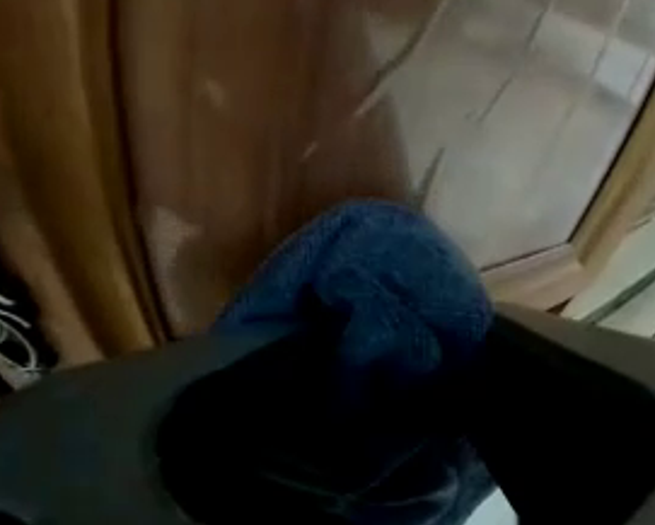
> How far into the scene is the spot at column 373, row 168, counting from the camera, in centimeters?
8
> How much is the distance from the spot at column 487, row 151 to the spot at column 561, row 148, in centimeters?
4
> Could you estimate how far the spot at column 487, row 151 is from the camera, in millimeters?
92
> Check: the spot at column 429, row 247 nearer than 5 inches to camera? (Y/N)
Y
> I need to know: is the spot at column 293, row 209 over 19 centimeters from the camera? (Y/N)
N
